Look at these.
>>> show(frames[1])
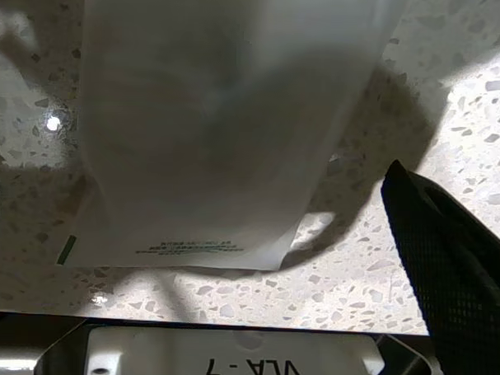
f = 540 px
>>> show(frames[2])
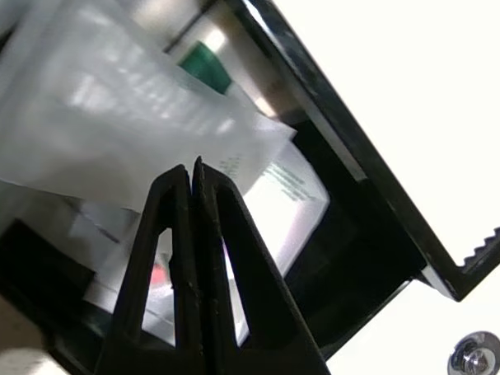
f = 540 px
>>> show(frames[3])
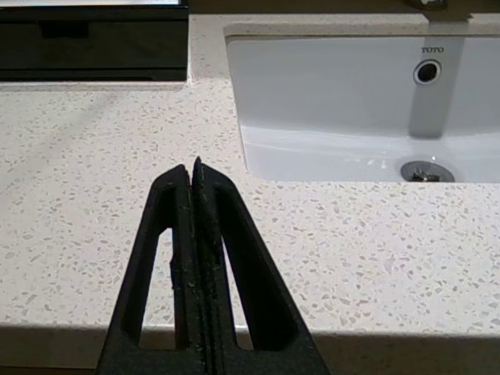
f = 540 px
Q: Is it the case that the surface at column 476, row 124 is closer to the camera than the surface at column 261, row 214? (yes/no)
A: no
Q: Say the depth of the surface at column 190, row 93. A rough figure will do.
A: approximately 49 cm
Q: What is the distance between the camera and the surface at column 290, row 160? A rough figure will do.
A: approximately 66 cm
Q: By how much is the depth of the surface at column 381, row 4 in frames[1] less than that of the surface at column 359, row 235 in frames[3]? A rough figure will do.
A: 23 cm
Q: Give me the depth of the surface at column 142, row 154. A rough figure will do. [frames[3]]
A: approximately 40 cm
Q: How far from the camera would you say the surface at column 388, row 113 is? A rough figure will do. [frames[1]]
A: approximately 14 cm
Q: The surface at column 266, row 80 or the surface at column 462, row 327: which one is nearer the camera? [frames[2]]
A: the surface at column 266, row 80
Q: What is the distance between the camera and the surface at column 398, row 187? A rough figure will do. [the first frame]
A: approximately 14 cm
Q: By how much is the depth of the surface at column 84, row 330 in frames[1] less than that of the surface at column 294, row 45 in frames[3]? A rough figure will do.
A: 32 cm
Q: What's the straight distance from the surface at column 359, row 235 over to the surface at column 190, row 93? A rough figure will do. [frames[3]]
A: approximately 21 cm
